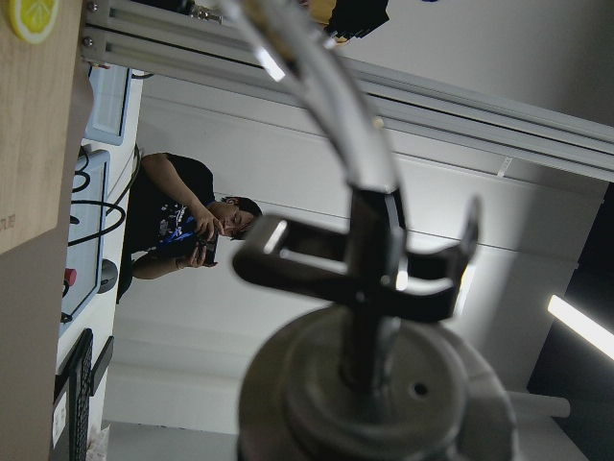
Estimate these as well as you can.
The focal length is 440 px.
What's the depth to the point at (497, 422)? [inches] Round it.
Around 7 inches
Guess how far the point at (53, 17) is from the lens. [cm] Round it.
Around 33 centimetres
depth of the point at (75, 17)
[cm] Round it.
Around 39 centimetres
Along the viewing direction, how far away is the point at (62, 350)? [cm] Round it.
Around 89 centimetres
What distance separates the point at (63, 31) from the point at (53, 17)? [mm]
Around 43 millimetres
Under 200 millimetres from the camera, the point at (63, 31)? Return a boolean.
False
